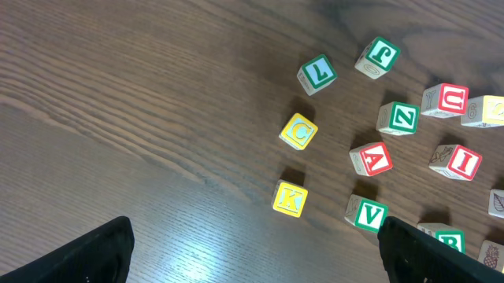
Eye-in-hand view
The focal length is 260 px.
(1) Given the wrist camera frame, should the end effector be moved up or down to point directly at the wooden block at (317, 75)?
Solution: Up
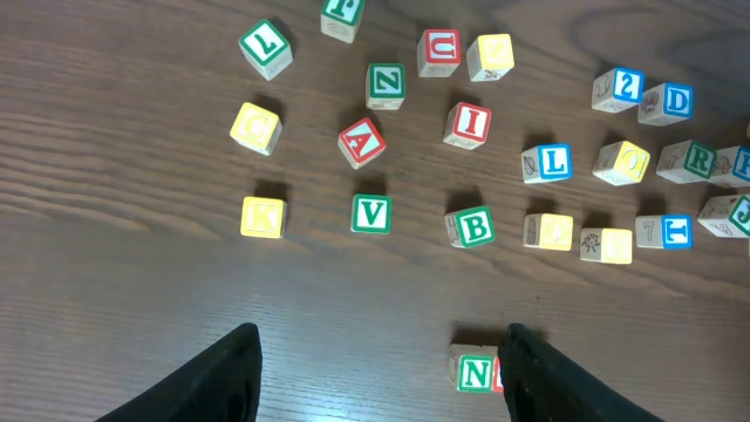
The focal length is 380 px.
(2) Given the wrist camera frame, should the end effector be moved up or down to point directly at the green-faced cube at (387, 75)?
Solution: Up
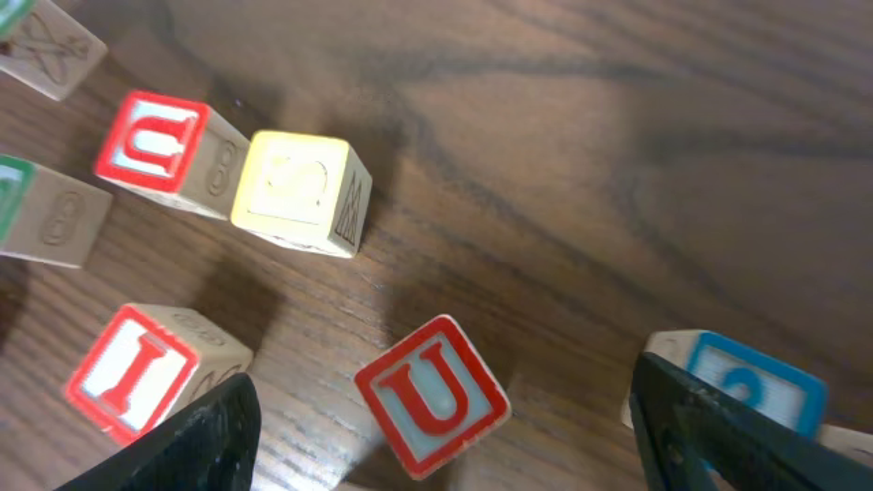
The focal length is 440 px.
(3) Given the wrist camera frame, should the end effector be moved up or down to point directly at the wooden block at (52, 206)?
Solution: Up
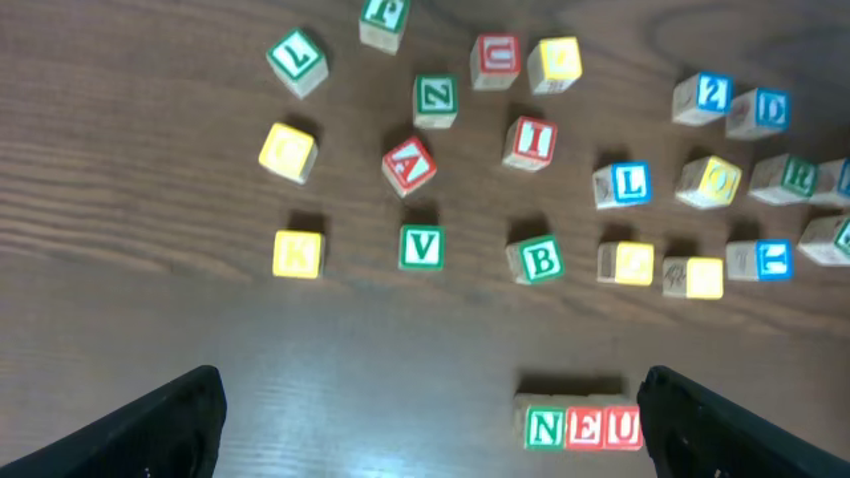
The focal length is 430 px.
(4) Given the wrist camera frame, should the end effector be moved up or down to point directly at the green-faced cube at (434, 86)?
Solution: Up
